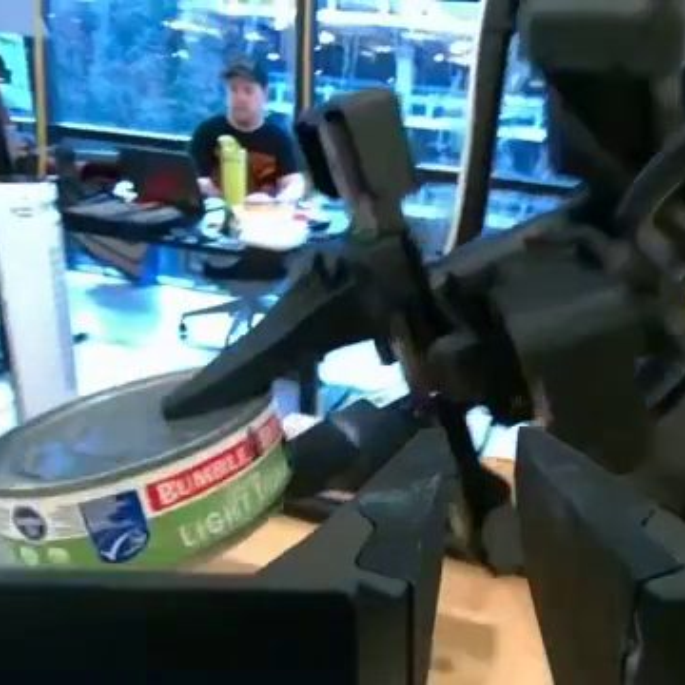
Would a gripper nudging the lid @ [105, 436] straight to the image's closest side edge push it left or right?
left
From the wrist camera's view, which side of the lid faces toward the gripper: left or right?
right
